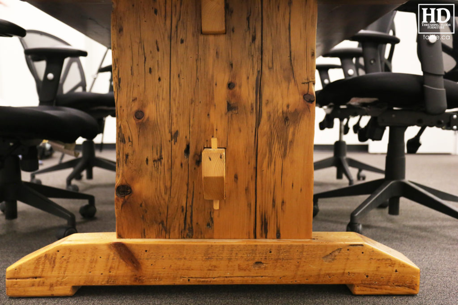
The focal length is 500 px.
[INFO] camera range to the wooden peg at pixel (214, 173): 92.2 centimetres
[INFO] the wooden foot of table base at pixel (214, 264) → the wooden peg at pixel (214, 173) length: 17.4 centimetres
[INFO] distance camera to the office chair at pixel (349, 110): 163.9 centimetres
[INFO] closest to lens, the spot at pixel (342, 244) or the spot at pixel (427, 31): The spot at pixel (342, 244)
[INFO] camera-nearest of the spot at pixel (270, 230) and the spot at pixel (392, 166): The spot at pixel (270, 230)
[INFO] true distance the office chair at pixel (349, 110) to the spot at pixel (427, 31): 55.3 centimetres
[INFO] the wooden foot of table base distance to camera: 94.2 centimetres
